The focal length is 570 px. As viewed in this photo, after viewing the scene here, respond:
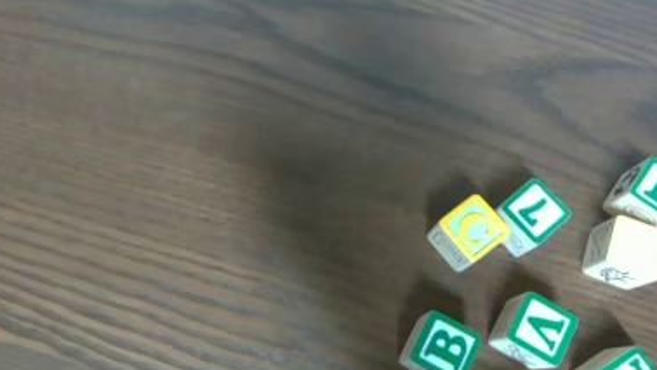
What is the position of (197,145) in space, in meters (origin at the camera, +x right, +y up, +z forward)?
(-0.084, 0.025, 0.358)

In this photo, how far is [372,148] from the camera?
1.197ft

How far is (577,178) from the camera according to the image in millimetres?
367

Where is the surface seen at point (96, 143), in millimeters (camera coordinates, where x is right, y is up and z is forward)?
(-149, 27, 353)

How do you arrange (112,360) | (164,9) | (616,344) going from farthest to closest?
(164,9), (616,344), (112,360)

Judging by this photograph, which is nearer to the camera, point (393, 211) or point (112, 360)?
point (112, 360)

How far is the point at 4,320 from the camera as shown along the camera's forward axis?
12.23 inches

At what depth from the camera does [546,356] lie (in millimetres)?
296

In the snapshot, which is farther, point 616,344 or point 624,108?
point 624,108

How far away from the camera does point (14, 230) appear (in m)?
0.330

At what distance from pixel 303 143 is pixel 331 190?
0.036m

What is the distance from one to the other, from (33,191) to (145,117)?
8.4 cm

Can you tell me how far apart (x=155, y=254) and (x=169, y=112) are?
9.5 centimetres

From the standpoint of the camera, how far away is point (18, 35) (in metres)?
0.378

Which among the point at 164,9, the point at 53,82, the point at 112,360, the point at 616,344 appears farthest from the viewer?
the point at 164,9

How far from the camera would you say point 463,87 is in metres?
0.385

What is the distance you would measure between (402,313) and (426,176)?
88mm

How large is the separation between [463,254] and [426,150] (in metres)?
0.080

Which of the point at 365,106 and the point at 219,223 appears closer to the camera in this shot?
the point at 219,223

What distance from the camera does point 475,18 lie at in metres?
0.406

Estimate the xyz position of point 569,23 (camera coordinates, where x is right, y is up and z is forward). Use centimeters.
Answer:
(16.6, 11.1, 40.9)

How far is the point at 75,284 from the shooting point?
32.1 centimetres

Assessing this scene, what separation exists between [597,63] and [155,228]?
312mm
